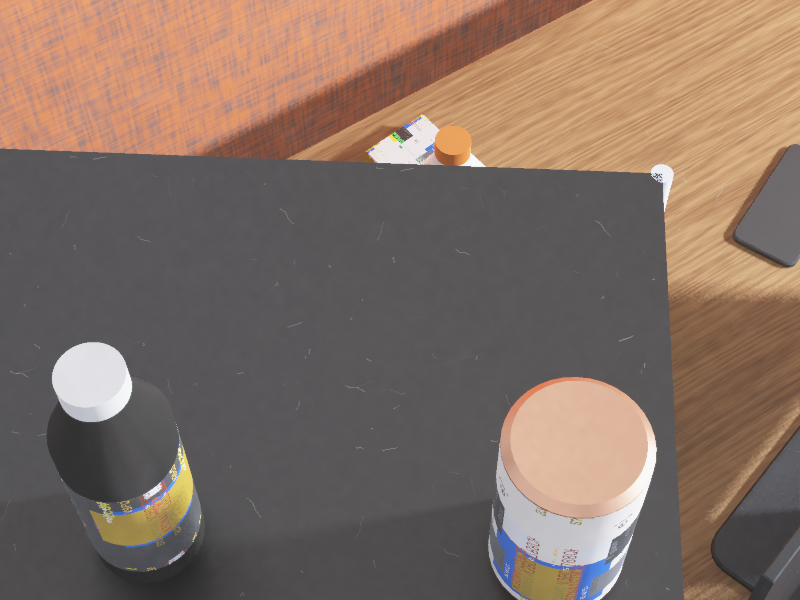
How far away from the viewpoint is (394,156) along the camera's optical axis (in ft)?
5.098

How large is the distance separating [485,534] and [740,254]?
86.1 centimetres

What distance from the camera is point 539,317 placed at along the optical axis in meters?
0.798

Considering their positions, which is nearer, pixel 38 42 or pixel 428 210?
pixel 428 210

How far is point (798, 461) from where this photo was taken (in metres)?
1.386

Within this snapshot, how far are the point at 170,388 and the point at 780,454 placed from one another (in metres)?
0.784

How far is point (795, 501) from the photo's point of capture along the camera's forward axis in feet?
4.479

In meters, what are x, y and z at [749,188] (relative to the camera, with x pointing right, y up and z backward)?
(0.369, 0.118, -1.564)

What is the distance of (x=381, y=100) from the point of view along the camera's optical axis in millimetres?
1941

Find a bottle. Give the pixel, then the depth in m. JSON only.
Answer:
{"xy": [123, 465], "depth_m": 0.620}

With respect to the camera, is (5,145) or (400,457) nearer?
(400,457)

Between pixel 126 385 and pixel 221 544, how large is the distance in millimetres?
159

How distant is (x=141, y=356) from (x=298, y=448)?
0.101 meters

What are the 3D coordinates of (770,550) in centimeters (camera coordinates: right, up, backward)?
(33.5, -22.7, -134.0)

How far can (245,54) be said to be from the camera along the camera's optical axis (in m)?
1.713

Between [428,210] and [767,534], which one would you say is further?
[767,534]

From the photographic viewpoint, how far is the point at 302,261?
818 millimetres

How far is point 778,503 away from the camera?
1.364m
